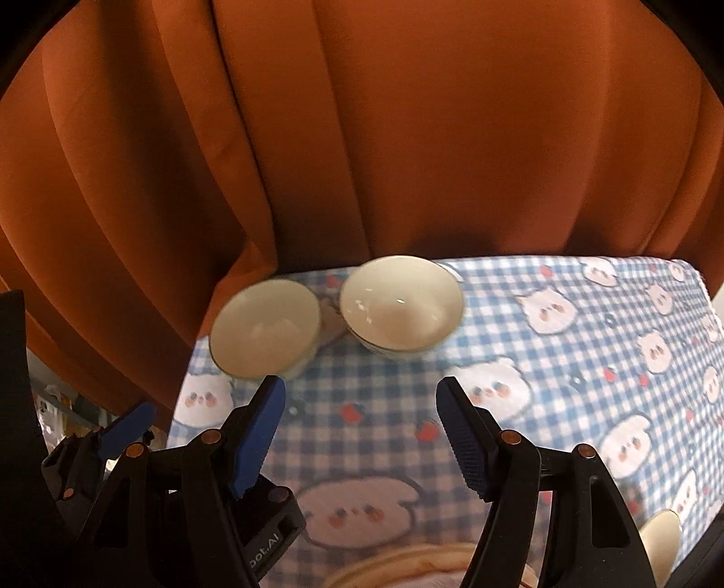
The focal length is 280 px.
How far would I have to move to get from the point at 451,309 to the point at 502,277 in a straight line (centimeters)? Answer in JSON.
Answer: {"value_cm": 16.4}
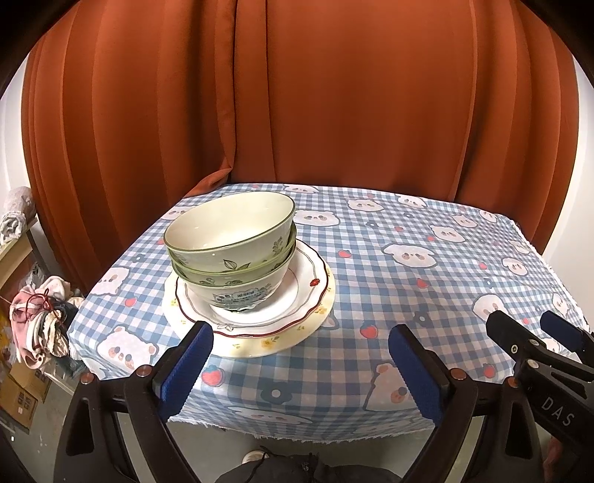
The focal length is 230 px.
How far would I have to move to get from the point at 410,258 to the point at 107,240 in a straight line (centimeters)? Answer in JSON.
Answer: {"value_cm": 102.3}
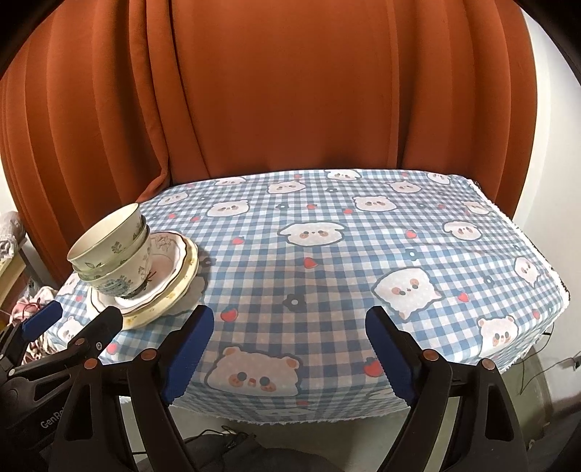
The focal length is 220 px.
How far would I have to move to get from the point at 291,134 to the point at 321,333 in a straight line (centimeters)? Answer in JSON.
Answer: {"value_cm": 55.4}
